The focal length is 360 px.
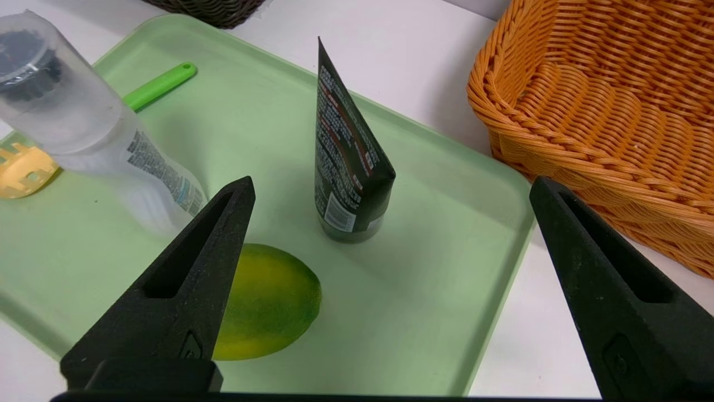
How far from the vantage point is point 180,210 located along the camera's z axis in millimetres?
228

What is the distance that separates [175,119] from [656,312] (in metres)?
0.325

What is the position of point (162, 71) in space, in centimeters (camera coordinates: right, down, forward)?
(-17.7, -11.8, 32.1)

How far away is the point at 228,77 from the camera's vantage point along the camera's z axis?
32.0cm

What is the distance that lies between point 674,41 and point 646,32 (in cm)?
2.1

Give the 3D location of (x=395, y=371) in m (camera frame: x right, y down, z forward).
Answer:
(0.022, 0.105, 0.225)

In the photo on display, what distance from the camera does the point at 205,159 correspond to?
286 millimetres

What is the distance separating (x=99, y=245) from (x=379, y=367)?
21.2 centimetres

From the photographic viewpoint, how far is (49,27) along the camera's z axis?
13.6 cm

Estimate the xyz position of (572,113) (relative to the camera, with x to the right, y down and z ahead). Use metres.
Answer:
(0.177, -0.075, 0.300)

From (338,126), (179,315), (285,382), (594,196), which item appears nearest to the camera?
(179,315)

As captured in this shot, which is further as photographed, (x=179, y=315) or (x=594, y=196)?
(x=594, y=196)

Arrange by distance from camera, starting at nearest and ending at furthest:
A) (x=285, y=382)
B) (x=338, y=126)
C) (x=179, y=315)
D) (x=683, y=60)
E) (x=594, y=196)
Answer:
(x=179, y=315)
(x=338, y=126)
(x=285, y=382)
(x=594, y=196)
(x=683, y=60)

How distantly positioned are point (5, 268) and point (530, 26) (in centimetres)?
40.9

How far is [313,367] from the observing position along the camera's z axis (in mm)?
225

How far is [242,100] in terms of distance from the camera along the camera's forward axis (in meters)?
0.310

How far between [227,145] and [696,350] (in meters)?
0.291

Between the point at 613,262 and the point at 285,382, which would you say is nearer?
the point at 613,262

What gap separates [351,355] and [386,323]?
3.0cm

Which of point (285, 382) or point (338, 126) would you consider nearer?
point (338, 126)

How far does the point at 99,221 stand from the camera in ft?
0.859

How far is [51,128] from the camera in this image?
0.144m

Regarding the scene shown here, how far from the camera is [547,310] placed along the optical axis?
246mm
